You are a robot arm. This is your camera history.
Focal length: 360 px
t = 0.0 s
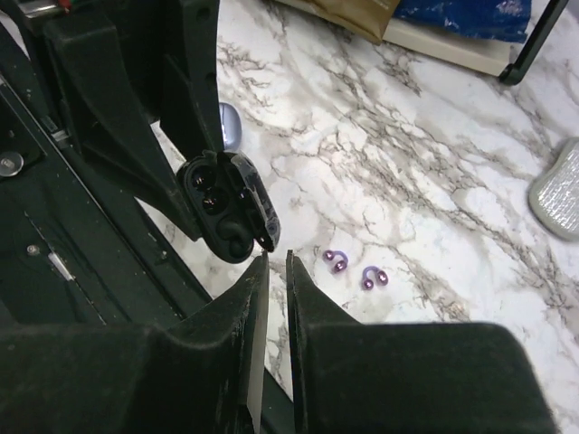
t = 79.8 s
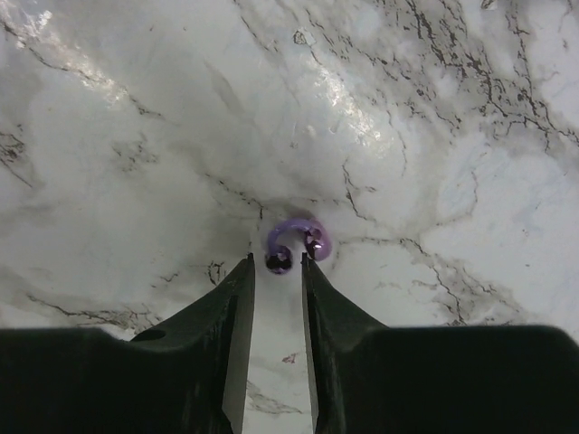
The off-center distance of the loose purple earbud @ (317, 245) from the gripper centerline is 0.7 inches right.
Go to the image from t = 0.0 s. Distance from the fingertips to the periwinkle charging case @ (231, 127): 11.5 inches.
